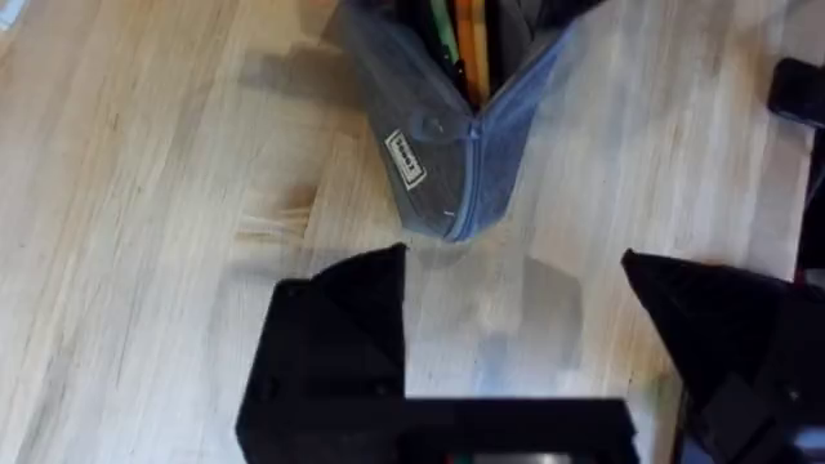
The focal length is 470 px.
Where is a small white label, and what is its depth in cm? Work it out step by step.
Location: (414, 173)
Edges: (393, 133), (418, 184)
Apparent size = sqrt((418 - 393)**2 + (184 - 133)**2) = 57 px
Actual size ~ 3.8 cm
Distance = focal length * actual size / apparent size = 470 * 3.8 / 57 = 31.3 cm
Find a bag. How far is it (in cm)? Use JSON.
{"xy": [451, 147], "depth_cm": 26.1}
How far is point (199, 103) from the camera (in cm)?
33.8
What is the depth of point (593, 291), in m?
0.34
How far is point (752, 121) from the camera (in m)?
0.37
